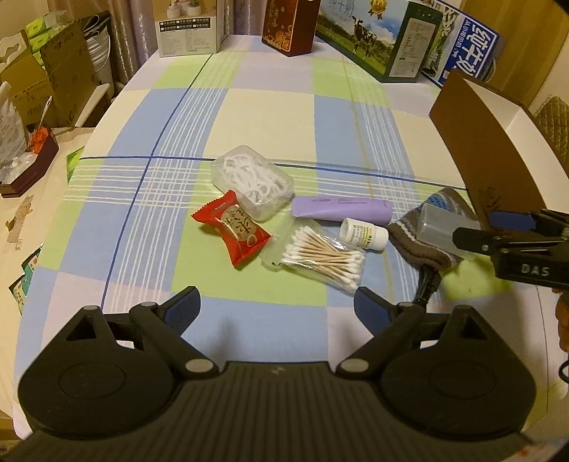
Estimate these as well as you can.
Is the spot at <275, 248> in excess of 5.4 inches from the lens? Yes
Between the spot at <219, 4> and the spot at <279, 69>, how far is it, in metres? 0.198 metres
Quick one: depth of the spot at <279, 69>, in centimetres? 44.6 centimetres
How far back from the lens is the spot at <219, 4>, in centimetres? 38.5 centimetres
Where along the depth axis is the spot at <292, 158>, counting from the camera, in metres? 0.329 metres
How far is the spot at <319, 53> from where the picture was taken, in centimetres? 50.5 centimetres
